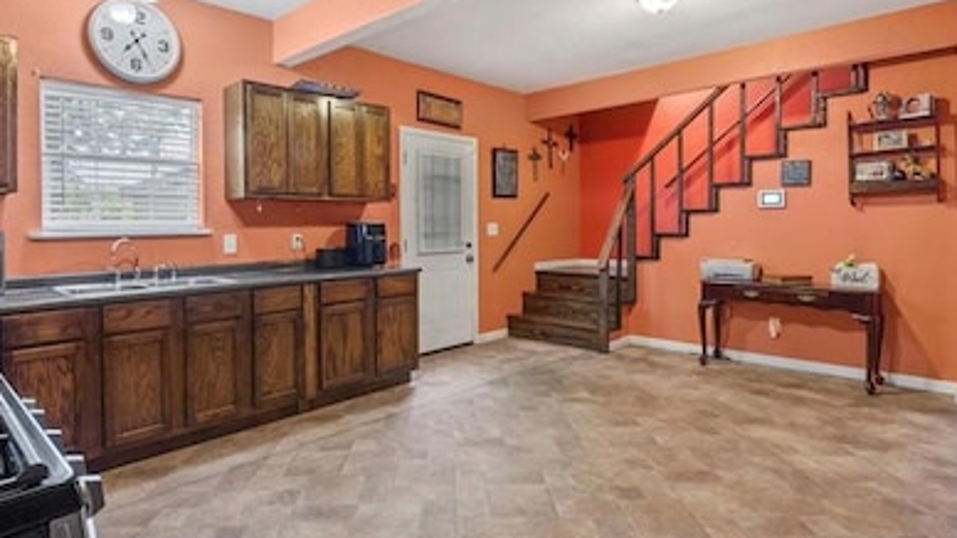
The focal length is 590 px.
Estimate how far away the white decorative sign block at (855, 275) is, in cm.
439.8
